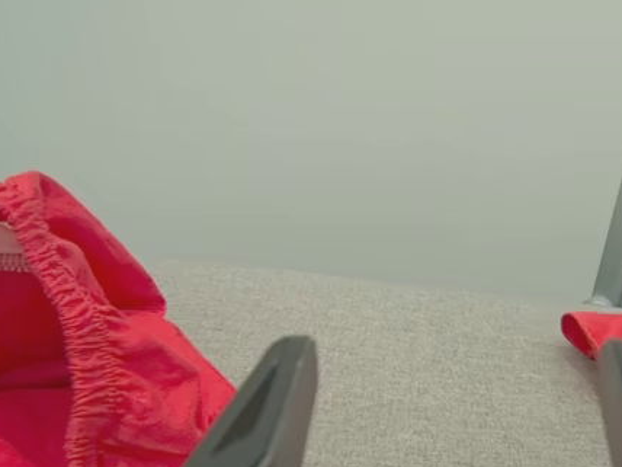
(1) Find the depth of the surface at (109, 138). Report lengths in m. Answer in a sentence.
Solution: The surface at (109, 138) appears at a camera distance of 0.801 metres.
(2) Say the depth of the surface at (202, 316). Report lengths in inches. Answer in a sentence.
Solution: The camera is separated from the surface at (202, 316) by 16.4 inches.
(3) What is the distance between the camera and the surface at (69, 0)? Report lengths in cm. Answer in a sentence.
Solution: Relative to the camera, the surface at (69, 0) sits at a depth of 75.8 centimetres.
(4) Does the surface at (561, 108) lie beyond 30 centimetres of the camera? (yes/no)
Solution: Yes
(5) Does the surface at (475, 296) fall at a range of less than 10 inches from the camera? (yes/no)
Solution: No
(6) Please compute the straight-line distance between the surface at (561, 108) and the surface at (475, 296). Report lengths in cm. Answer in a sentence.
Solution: The 3D distance between the surface at (561, 108) and the surface at (475, 296) comes to 33.0 centimetres.
